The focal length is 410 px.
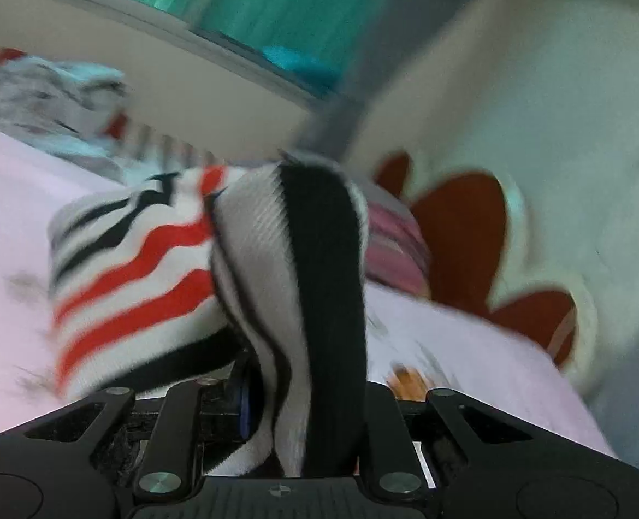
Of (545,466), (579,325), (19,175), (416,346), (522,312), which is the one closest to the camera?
(545,466)

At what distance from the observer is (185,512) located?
51 mm

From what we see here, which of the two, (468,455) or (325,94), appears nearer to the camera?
(468,455)

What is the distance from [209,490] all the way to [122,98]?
146.7 centimetres

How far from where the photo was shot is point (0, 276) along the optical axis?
0.236m

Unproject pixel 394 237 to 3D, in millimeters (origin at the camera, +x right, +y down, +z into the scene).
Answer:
(214, -63, 1155)

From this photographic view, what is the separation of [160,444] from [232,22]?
1931 millimetres

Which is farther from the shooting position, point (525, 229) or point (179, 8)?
point (179, 8)

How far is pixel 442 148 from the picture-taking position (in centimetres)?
175.0

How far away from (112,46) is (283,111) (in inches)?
32.53

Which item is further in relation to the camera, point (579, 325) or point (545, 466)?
point (579, 325)

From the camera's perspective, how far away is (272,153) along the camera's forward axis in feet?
6.082

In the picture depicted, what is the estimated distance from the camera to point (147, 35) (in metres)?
1.411

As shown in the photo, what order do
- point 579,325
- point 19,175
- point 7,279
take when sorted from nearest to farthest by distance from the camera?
1. point 7,279
2. point 19,175
3. point 579,325

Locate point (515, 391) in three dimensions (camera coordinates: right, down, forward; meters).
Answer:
(0.331, 0.216, 0.598)

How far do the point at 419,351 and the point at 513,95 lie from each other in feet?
4.625

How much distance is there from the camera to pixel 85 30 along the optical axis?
129.2 cm

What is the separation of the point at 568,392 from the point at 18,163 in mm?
1029

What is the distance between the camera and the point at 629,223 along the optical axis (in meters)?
0.926

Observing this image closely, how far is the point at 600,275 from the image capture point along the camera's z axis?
0.972 m

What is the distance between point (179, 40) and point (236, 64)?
0.278m

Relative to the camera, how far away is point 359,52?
1.648 m

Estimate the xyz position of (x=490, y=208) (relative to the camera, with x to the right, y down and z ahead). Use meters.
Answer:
(0.604, -0.177, 1.338)
